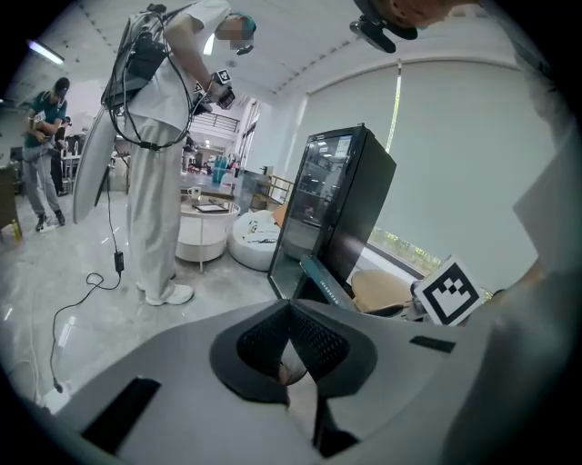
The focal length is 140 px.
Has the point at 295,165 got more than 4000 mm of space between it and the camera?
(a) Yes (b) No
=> b
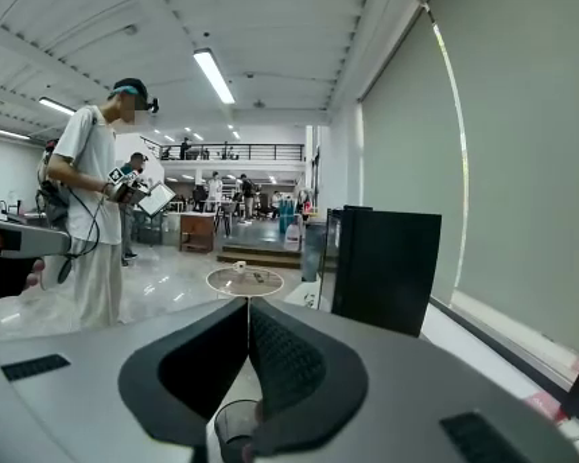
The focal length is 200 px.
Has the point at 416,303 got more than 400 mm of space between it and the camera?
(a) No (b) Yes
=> b
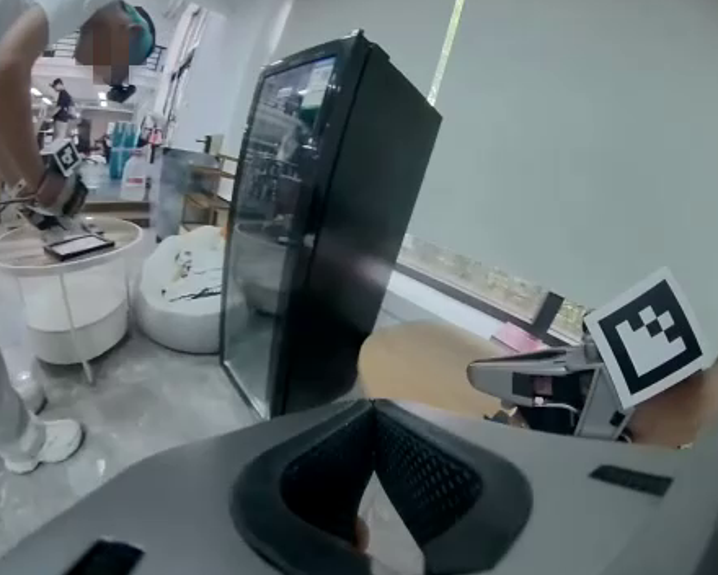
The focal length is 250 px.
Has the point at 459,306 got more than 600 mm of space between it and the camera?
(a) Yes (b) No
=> a
